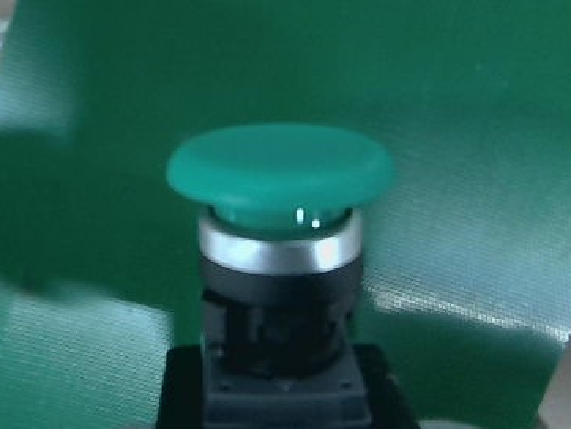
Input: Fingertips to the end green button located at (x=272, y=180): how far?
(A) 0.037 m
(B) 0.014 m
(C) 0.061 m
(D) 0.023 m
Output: C
